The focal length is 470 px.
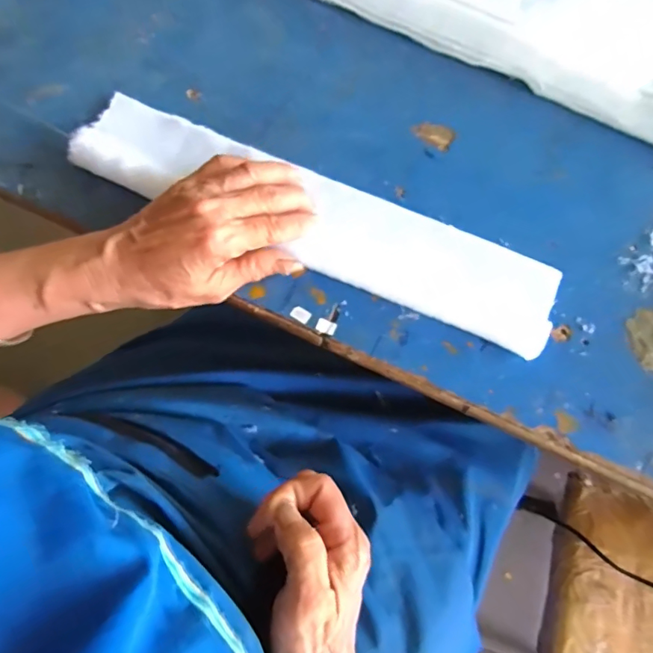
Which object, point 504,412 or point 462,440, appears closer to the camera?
point 504,412

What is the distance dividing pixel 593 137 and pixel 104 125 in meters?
0.355

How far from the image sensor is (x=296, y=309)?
0.314 m

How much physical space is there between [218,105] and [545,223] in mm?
256

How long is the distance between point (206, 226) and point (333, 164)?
0.415 feet

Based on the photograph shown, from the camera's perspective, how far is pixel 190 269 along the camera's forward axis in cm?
27.3

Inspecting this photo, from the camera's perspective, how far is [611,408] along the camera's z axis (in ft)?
0.969

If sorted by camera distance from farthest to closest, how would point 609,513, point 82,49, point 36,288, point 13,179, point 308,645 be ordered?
point 609,513, point 82,49, point 13,179, point 36,288, point 308,645

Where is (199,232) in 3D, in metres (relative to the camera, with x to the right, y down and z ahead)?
(-0.072, -0.053, 0.266)

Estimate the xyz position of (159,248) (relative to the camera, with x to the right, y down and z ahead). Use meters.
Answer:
(-0.097, -0.045, 0.273)

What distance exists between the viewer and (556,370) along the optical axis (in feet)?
0.992

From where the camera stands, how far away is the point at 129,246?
277 millimetres

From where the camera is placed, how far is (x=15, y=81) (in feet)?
1.183

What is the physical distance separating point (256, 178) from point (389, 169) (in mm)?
107

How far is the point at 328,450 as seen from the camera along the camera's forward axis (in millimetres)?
376

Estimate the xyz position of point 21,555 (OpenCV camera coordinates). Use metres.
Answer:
(-0.108, 0.081, 0.167)

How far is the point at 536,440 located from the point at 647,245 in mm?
158

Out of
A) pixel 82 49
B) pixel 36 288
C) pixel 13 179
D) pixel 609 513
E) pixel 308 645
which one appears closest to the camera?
pixel 308 645

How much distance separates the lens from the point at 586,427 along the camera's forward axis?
0.964 ft

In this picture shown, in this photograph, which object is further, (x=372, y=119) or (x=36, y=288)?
(x=372, y=119)

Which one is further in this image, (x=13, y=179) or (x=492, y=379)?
(x=13, y=179)

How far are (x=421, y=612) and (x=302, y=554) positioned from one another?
15.4 cm

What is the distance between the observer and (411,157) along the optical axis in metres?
0.346
